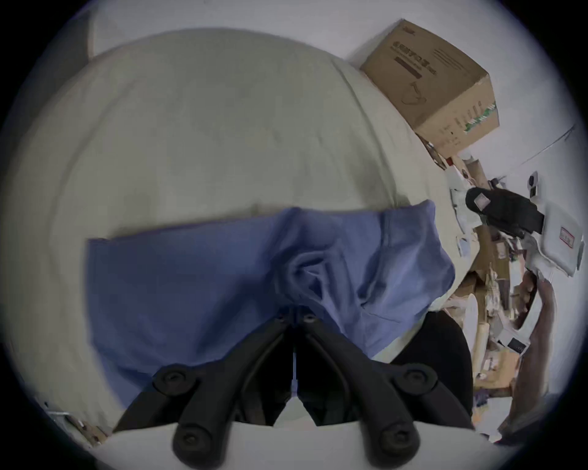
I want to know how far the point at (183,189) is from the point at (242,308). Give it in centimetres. 11.1
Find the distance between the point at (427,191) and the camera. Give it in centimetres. 34.9
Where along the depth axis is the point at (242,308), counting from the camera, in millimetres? 124
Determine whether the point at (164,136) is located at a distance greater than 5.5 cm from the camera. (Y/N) Y.
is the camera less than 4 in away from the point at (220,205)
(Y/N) N.
